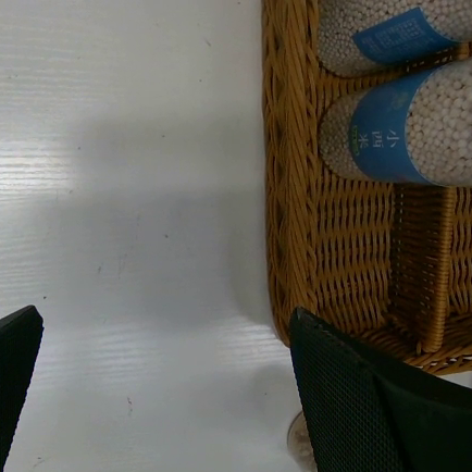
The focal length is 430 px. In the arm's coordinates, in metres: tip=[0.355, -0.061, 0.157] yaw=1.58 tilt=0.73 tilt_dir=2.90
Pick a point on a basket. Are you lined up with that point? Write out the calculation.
Basket: pixel (414, 269)
Where the gripper would land if it went straight down: (125, 252)
Gap right in the image ~ 0.202 m
Gap up in the image ~ -0.013 m
Image right, in the arm's axes = (cos(yaw), sin(yaw)) = (cos(1.58), sin(1.58)) = (-0.009, 1.000)
Image up, in the arm's axes = (-sin(yaw), cos(yaw)) = (-1.000, -0.009)
Move = gap right * image right + gap up * image up = 0.202 * (-0.009, 1.000) + (-0.013) * (-1.000, -0.009) = (0.011, 0.202) m
Target = tip + move = (0.355, -0.061) + (0.011, 0.202) = (0.366, 0.141) m
Distance to move = sqrt(0.011**2 + 0.202**2) = 0.202 m
Lined up (within 0.02 m)? 0.202 >= 0.02, so no
